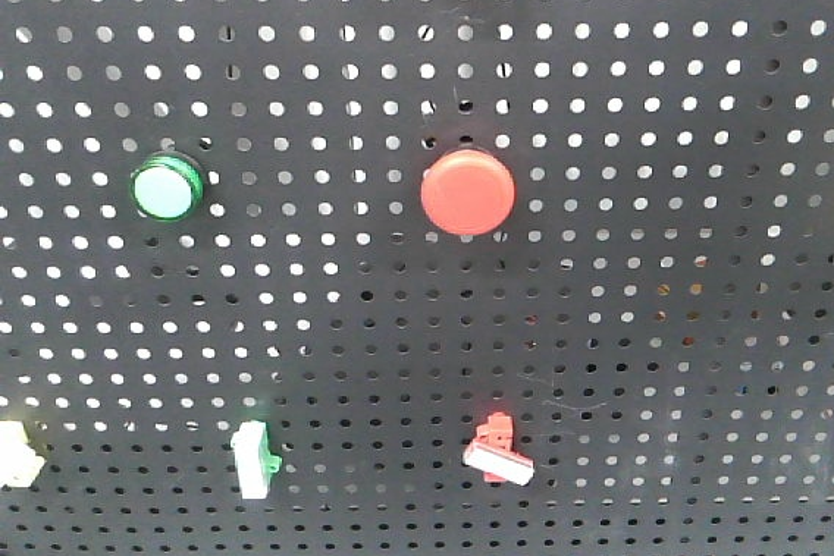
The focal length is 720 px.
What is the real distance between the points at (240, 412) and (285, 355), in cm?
4.6
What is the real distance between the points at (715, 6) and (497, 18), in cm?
8.8
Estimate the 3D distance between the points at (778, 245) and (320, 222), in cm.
21.5
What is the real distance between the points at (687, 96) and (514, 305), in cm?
12.6
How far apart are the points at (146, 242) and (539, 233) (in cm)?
18.0
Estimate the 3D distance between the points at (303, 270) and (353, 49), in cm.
10.8
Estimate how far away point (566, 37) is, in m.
0.293
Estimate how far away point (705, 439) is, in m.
0.394
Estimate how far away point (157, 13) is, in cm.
28.5
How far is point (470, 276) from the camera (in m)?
0.343
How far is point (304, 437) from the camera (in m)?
0.384
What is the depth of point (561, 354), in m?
0.364
